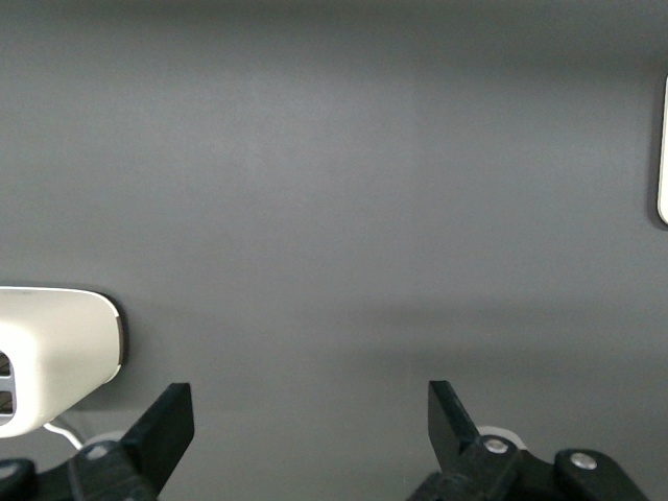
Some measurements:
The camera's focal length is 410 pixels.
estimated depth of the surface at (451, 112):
0.519 m.
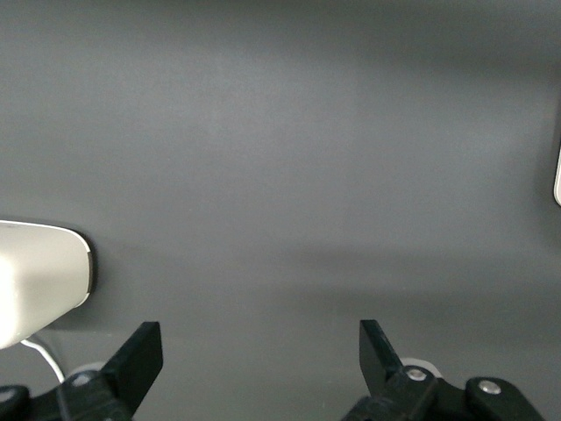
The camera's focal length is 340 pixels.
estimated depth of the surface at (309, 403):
0.583 m.
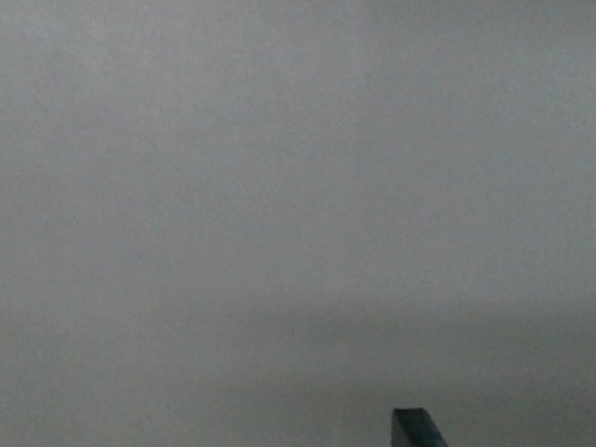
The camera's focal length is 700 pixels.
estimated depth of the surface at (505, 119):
0.558 m.
